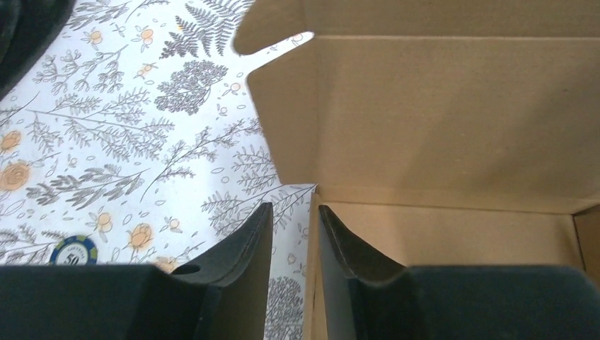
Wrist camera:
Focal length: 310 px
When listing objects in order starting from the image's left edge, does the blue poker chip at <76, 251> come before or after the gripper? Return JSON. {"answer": "before"}
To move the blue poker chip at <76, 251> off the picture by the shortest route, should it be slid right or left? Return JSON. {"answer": "left"}
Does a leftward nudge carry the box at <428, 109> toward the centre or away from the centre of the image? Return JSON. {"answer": "toward the centre"}
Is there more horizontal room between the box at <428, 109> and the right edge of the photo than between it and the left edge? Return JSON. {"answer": "no"}
